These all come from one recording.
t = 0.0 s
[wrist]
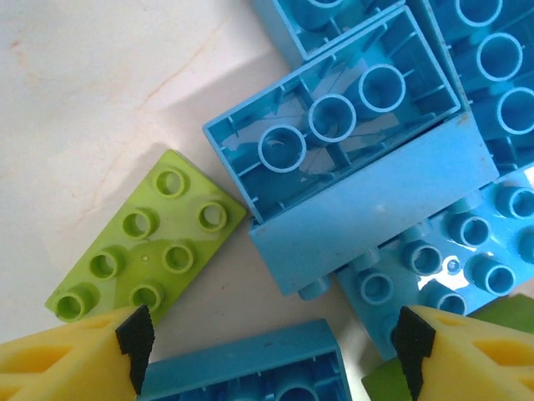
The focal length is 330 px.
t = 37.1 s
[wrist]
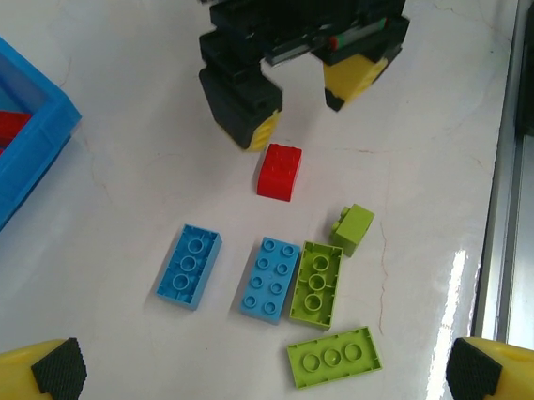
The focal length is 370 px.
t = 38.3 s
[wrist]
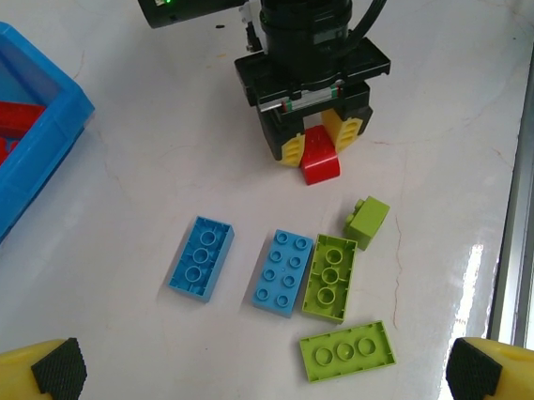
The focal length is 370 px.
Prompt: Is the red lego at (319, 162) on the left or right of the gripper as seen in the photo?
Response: Right

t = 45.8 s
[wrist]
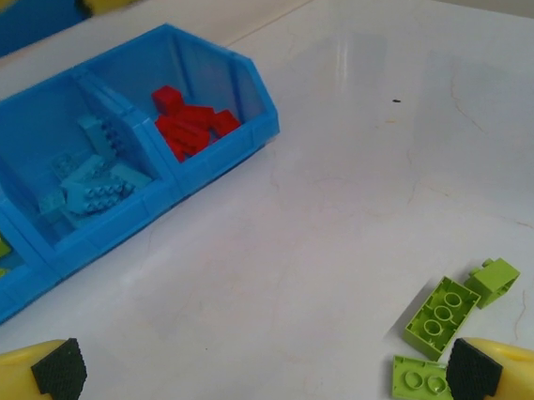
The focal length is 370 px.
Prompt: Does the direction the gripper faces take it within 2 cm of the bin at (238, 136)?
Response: No

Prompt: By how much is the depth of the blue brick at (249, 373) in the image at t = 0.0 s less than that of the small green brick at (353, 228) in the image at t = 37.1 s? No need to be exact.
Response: 20 cm

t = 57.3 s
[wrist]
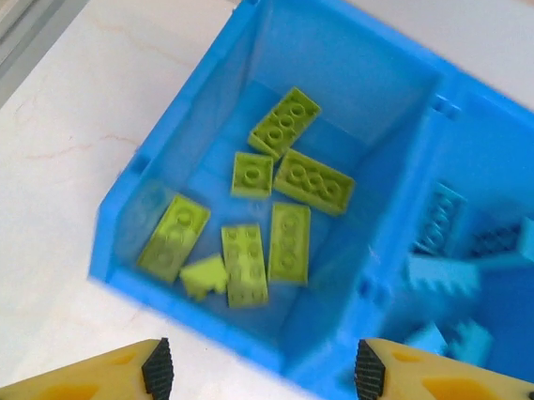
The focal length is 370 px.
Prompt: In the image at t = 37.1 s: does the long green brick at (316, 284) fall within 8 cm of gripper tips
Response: No

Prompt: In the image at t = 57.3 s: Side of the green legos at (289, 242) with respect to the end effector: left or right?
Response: Right

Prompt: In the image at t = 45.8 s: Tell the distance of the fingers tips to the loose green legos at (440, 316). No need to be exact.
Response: 26 cm

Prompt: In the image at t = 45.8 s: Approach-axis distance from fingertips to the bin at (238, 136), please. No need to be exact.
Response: 36 cm

